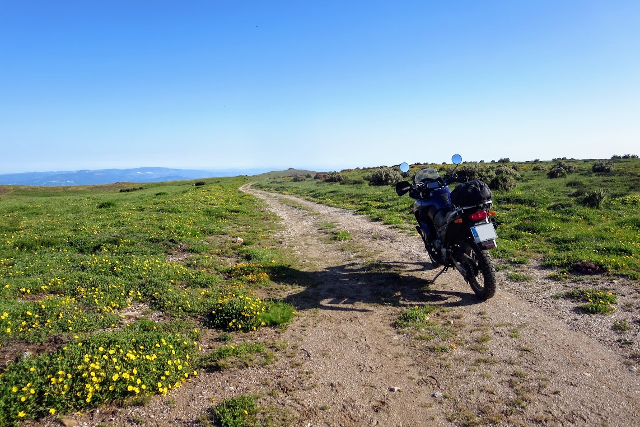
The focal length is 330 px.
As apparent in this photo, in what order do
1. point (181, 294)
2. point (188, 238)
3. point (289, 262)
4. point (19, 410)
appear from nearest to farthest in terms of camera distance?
1. point (19, 410)
2. point (181, 294)
3. point (289, 262)
4. point (188, 238)

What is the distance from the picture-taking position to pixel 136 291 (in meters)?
7.38

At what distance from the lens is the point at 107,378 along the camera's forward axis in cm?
422

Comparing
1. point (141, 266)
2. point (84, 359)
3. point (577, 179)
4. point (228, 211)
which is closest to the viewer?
point (84, 359)

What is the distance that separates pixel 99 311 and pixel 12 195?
214 feet

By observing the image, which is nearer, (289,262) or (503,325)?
(503,325)

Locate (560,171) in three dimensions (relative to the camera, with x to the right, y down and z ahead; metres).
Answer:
(22.16, -3.87, 29.98)

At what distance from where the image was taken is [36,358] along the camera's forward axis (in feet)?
14.7

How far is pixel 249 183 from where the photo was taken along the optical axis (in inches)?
3095

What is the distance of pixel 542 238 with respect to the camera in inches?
450

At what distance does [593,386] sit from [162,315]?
7.09 m

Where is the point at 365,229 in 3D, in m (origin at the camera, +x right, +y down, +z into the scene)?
(2.20, 0.75, 15.55)

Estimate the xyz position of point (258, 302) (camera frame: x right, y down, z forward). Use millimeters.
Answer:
(-1321, 1910, 6973)

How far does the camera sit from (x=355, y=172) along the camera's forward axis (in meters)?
71.1

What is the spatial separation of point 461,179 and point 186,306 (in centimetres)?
722

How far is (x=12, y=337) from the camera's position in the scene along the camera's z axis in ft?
16.4

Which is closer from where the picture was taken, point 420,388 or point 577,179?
point 420,388

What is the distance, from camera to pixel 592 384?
13.8 feet

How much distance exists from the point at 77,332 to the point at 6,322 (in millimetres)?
1030

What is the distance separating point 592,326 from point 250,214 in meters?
17.9

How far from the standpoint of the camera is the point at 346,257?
11.1m

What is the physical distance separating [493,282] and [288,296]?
4.51 meters

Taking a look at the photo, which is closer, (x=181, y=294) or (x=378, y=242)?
(x=181, y=294)
